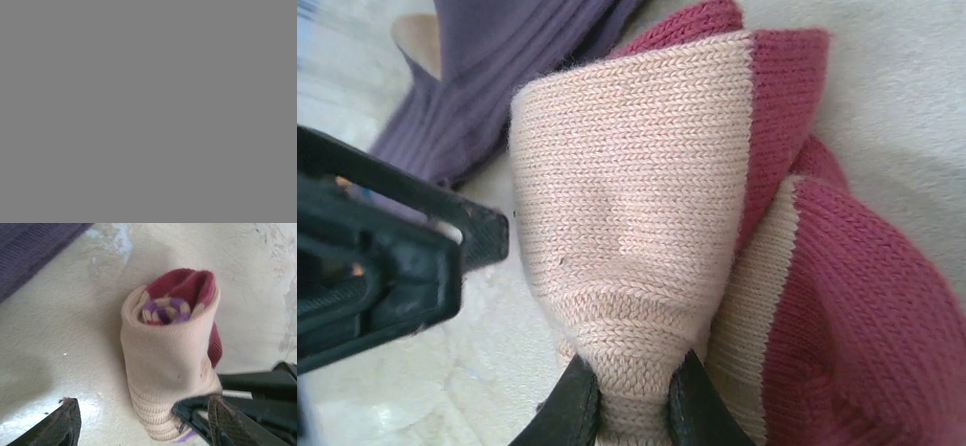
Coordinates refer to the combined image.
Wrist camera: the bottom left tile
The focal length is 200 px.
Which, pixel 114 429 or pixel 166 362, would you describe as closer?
pixel 166 362

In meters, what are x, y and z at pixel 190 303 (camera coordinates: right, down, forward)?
(0.023, -0.017, 0.113)

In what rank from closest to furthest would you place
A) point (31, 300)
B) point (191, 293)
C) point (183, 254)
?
point (31, 300) < point (191, 293) < point (183, 254)

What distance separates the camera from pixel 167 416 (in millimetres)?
130

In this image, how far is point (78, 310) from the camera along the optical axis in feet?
0.356

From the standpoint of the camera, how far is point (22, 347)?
92 mm

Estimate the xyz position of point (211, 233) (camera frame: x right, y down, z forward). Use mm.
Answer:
(54, -88, 178)

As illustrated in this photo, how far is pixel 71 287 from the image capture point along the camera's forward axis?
0.104 meters

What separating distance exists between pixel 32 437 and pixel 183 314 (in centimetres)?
8.0

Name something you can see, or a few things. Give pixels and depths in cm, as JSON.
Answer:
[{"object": "beige sock", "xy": [169, 364], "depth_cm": 10.4}]

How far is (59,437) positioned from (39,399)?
0.037 meters

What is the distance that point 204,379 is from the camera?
0.380 feet

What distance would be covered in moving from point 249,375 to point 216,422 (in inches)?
2.91

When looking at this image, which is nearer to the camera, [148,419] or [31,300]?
[31,300]

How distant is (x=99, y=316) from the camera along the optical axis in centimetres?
11.8

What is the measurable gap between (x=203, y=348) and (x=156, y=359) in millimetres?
25

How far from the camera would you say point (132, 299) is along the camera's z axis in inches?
4.59

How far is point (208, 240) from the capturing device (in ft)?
0.583
